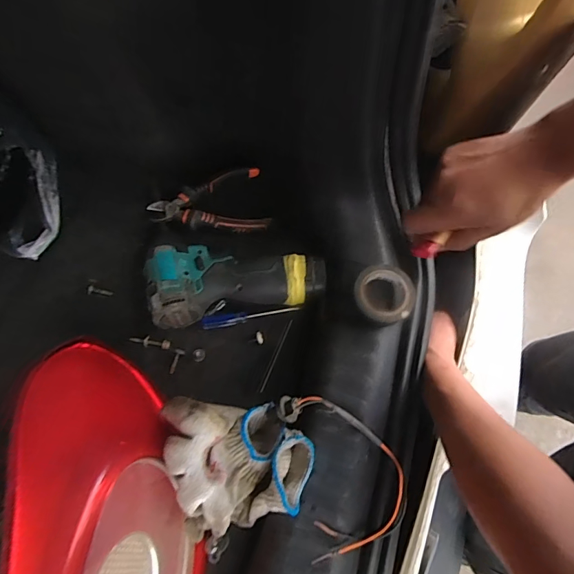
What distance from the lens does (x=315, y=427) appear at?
0.401 metres

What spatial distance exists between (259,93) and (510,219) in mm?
328

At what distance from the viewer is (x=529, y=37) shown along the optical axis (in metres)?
0.361

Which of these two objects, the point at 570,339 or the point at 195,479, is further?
the point at 570,339

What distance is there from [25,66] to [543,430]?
4.373 ft

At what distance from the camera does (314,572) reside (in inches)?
14.06

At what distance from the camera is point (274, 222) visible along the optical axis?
52.5cm

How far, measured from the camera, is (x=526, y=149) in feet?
0.991

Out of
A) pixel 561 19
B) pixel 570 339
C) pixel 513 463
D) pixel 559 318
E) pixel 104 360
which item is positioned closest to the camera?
pixel 513 463

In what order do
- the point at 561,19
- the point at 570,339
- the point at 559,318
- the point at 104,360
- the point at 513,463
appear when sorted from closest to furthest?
1. the point at 513,463
2. the point at 561,19
3. the point at 104,360
4. the point at 570,339
5. the point at 559,318

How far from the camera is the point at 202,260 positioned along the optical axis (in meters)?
0.481

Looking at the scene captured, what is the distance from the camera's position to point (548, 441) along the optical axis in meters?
1.093

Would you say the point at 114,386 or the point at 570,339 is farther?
the point at 570,339

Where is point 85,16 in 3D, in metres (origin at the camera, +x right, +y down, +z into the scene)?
(-0.203, -0.273, 0.415)

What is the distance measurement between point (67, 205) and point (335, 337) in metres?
0.391

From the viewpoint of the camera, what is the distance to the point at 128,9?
1.369 ft

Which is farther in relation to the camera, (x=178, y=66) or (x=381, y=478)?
(x=178, y=66)

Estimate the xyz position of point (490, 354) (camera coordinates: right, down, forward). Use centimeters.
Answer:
(22.6, 7.5, 45.6)

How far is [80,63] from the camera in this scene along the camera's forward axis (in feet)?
1.464

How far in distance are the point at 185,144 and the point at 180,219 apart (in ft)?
0.333

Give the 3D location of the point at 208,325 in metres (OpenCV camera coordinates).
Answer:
(-0.093, 0.045, 0.485)

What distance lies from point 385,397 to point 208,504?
19.1 cm

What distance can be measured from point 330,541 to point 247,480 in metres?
0.093
